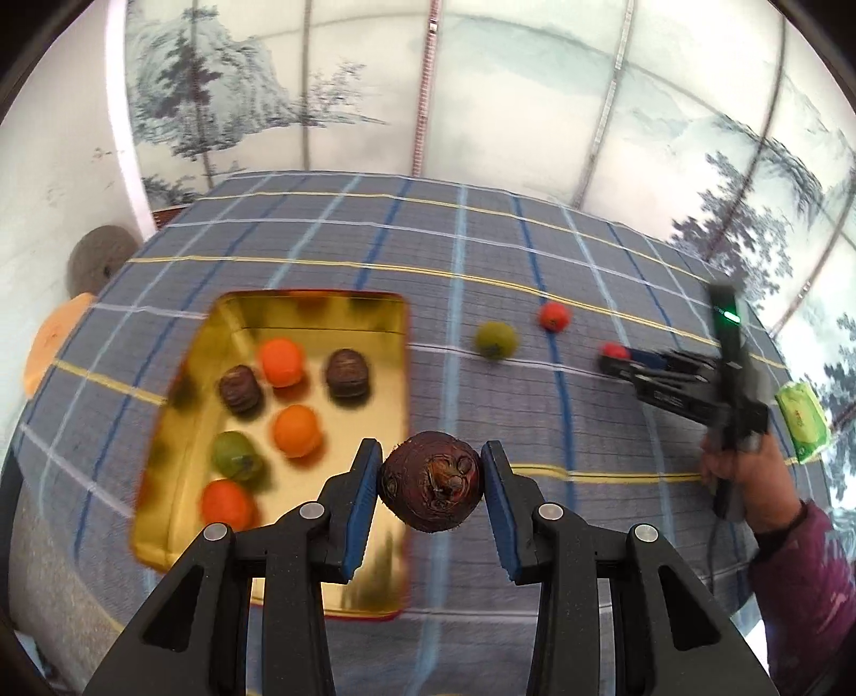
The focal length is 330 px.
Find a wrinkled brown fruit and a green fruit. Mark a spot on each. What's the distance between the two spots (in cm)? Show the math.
Wrinkled brown fruit: pixel (429, 479), depth ≈ 9.6 cm
Green fruit: pixel (495, 337), depth ≈ 27.9 cm
Gap across the image ≈ 8.1 cm
Depth gap = 27.9 − 9.6 = 18.3 cm
Straight-line distance = √(gap across the image² + depth gap²) = √(8.1² + 18.3²) = 20.0 cm
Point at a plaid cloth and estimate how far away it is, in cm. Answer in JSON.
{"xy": [471, 255], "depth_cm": 41.0}
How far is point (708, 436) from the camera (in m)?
0.208
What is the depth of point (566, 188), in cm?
82.8
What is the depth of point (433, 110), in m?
0.703
